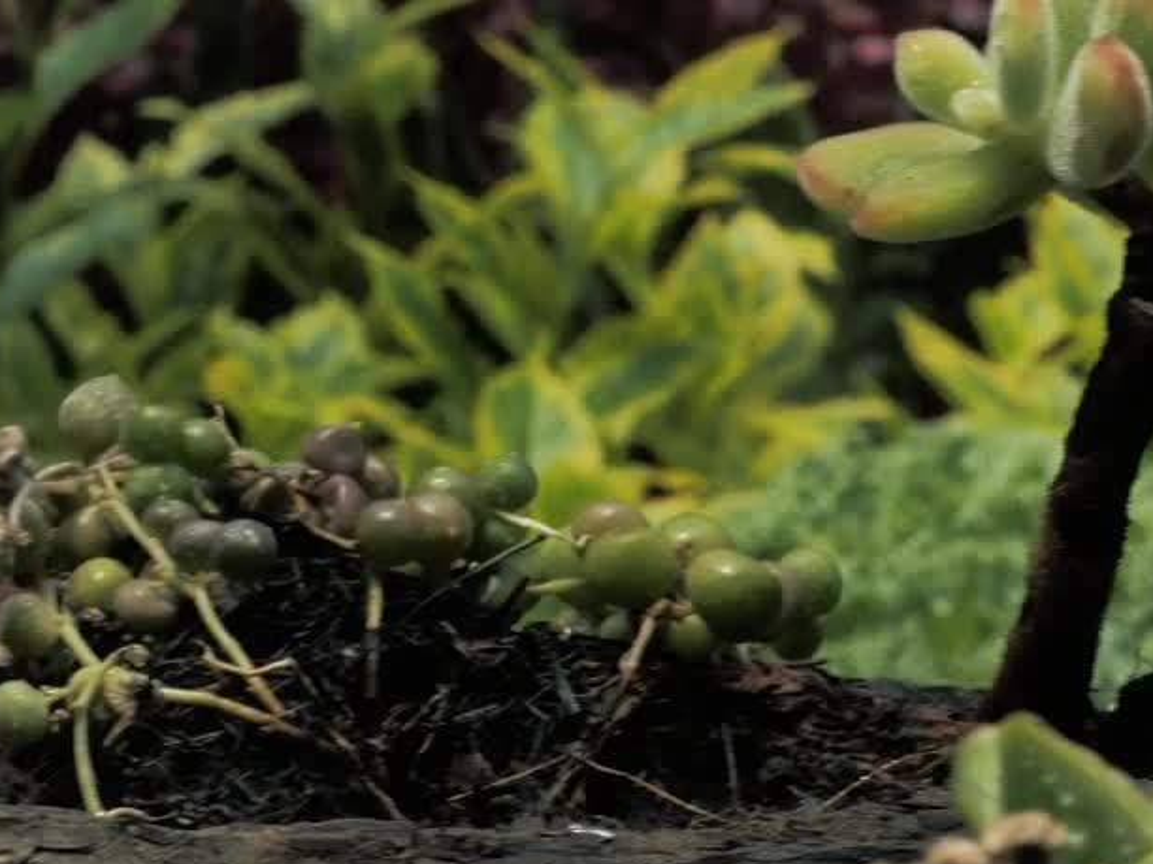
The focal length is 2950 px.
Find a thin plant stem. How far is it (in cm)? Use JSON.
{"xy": [193, 595], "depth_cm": 22.9}
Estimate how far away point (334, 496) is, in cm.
23.7
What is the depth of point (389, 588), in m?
0.234
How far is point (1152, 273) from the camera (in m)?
0.205
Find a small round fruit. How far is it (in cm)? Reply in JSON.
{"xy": [733, 595], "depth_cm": 22.6}
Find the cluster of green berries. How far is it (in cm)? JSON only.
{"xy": [211, 535], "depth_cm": 22.6}
